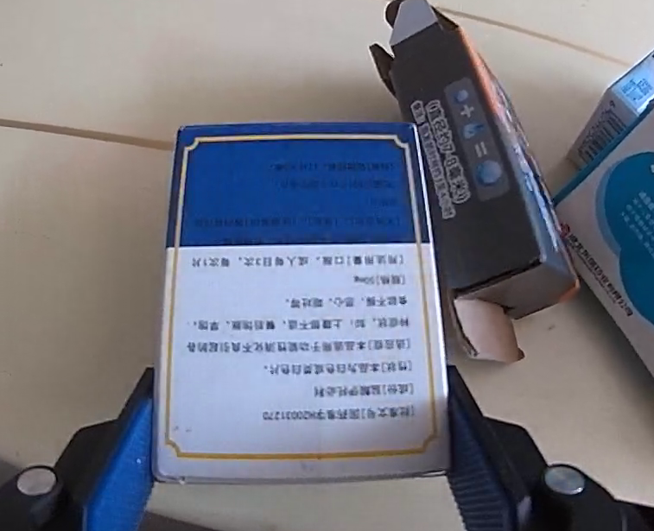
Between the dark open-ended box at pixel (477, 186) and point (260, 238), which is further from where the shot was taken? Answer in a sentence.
Given point (260, 238) and the dark open-ended box at pixel (477, 186), the farther one from the lens is the dark open-ended box at pixel (477, 186).

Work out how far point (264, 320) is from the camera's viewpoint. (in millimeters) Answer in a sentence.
Point (264, 320) has a depth from the camera of 108 mm.

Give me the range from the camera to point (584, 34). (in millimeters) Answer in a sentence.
The camera is separated from point (584, 34) by 219 mm.

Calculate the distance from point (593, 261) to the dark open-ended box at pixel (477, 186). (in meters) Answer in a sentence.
Point (593, 261) and the dark open-ended box at pixel (477, 186) are 0.053 m apart.

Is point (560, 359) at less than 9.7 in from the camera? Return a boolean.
true

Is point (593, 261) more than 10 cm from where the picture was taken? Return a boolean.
true

